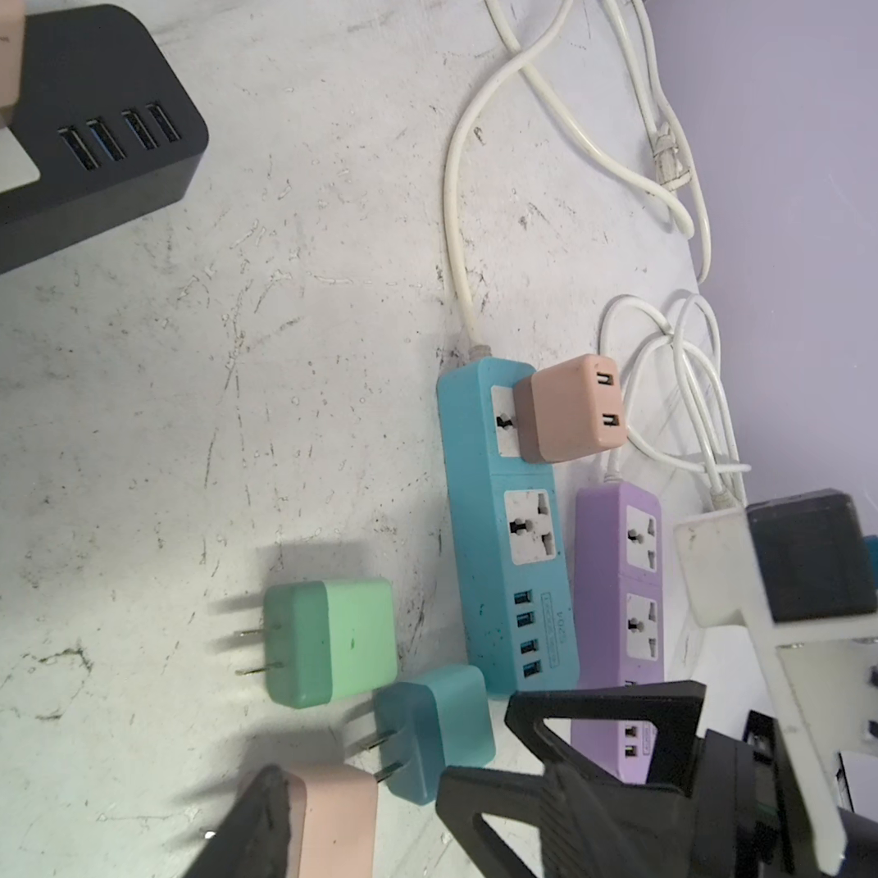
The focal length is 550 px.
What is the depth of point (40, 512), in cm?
17.7
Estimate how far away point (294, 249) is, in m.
0.25
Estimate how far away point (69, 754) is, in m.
0.17
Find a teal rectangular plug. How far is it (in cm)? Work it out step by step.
Location: (434, 715)
Opposite edges: (381, 744), (490, 725)
Size in the image = √((490 − 381)² + (744 − 725)²) = 111 px
Actual size ≈ 4.8 cm
Distance from the camera = focal length × actual size / size in the image = 550 × 4.8 / 111 = 23.8 cm
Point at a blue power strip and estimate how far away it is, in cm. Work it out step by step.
Location: (516, 599)
Opposite edges: (453, 532), (558, 519)
Size in the image = √((558 − 453)² + (532 − 519)²) = 106 px
Actual size ≈ 5.6 cm
Distance from the camera = focal length × actual size / size in the image = 550 × 5.6 / 106 = 29.1 cm
